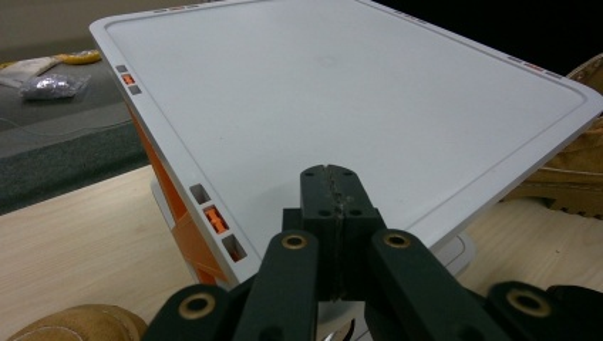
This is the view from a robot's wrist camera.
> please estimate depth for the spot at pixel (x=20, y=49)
109.5 cm
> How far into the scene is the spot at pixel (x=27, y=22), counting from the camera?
106.1 cm
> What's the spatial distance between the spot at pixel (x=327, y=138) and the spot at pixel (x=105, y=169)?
130.7 cm
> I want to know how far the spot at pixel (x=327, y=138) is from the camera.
13.7 cm
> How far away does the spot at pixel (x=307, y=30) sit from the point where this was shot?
23.5 cm
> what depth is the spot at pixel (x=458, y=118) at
16.4 cm
